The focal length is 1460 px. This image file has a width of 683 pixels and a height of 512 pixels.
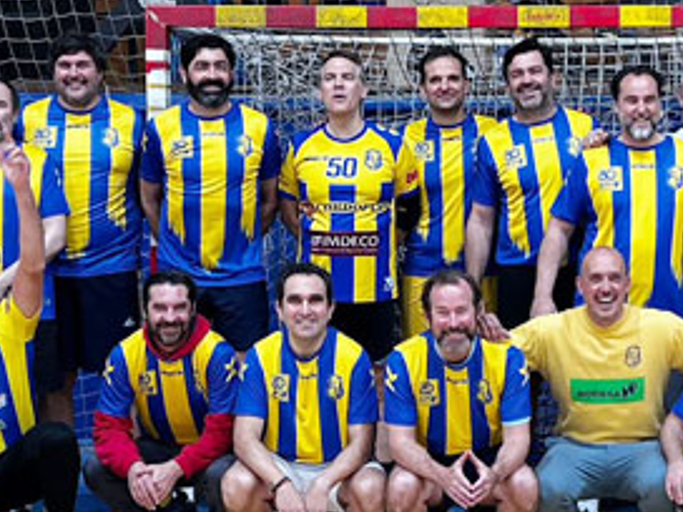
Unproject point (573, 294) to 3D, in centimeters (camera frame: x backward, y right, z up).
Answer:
(-623, 100, -17)

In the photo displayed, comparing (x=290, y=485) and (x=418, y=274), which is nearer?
(x=290, y=485)

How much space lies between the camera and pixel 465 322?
206 inches

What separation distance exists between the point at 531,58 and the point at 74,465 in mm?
2420

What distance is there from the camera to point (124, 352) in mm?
5659

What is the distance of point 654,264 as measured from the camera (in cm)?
587

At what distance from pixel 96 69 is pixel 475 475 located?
7.88ft

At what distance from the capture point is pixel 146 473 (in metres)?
5.47

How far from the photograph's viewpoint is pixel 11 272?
5.86 meters

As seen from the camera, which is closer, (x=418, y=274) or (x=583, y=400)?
(x=583, y=400)

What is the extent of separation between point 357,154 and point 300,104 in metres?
1.88

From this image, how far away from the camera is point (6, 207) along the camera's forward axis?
20.7 ft

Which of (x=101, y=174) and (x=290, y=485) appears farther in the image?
(x=101, y=174)

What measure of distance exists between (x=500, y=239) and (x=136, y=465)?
1.79 meters

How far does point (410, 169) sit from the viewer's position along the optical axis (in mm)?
6248

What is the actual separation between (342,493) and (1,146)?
1.99m

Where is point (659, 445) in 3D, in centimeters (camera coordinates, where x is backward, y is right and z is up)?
(-533, 118, -70)

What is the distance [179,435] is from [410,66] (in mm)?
3082

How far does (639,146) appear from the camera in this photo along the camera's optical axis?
19.2ft

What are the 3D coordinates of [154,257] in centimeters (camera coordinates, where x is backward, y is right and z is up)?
(-684, -85, -1)

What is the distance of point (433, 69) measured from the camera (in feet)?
19.9
